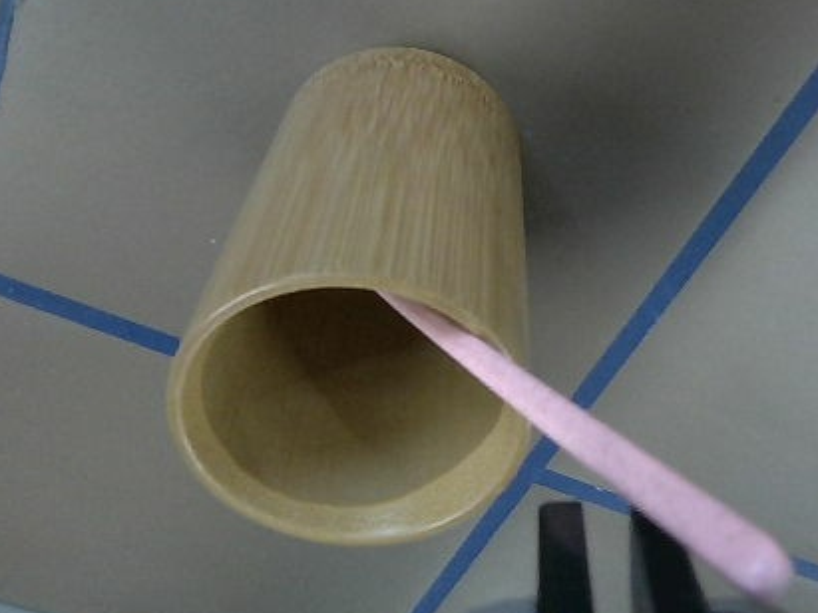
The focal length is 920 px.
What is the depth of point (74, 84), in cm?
29.6
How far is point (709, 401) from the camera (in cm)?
37.7
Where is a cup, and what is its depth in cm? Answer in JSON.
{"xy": [323, 418], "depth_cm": 25.4}
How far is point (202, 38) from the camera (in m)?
0.290
